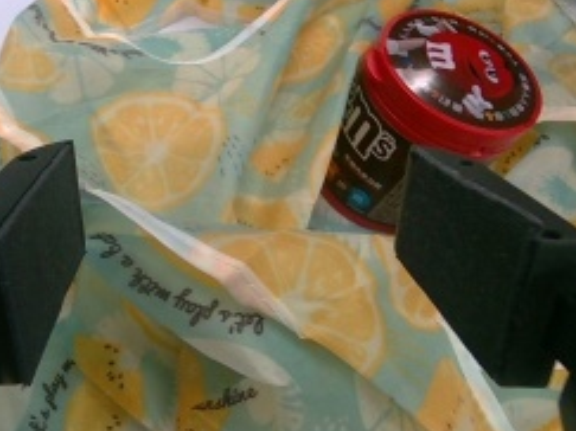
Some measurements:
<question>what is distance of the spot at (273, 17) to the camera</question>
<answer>~20.5 cm</answer>
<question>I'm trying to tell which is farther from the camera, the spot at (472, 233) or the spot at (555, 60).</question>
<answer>the spot at (555, 60)</answer>
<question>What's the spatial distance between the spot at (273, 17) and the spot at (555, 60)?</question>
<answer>~13.4 cm</answer>
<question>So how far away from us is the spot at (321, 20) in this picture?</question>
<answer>~21.6 cm</answer>
